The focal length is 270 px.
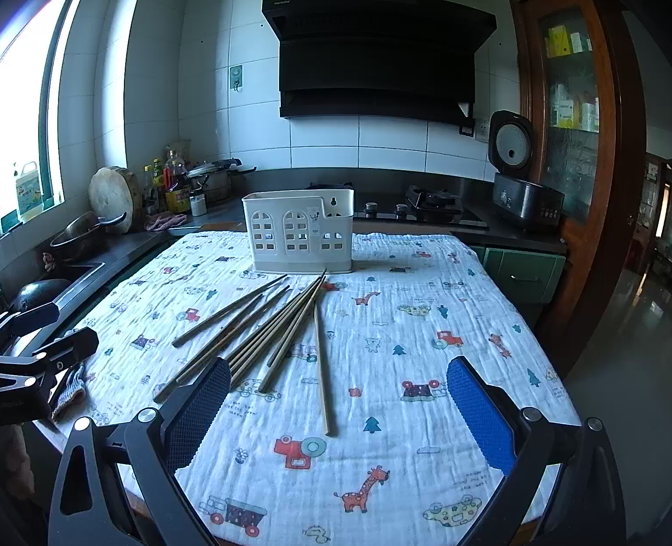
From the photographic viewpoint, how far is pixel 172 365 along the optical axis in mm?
277

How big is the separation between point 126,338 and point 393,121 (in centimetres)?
128.0

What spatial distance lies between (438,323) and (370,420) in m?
0.183

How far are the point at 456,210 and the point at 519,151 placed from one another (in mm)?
502

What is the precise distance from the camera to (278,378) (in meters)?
0.272

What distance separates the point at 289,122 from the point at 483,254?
3.401 feet

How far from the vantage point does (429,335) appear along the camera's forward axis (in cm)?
33.2

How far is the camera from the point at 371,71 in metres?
0.913

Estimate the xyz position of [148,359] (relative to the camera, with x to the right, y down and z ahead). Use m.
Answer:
(-0.253, 0.113, 0.281)

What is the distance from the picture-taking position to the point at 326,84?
0.958 metres

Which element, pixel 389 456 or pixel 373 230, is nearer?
pixel 389 456

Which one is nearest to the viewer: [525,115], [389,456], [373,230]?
[389,456]

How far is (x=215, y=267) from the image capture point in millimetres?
524

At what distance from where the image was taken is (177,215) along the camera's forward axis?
2.916 ft

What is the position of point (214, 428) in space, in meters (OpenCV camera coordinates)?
(-0.118, 0.150, 0.208)

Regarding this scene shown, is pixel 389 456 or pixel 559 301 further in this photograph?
pixel 559 301

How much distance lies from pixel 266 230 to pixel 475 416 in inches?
17.25

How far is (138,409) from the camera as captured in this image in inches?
8.25

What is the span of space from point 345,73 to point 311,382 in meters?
1.190

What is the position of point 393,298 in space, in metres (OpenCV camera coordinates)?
(0.089, 0.040, 0.407)

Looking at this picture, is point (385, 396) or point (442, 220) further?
point (442, 220)

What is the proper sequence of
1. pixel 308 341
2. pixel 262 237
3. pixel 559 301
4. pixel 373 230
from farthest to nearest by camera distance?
pixel 559 301 → pixel 373 230 → pixel 262 237 → pixel 308 341

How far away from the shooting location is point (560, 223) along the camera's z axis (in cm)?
80.3
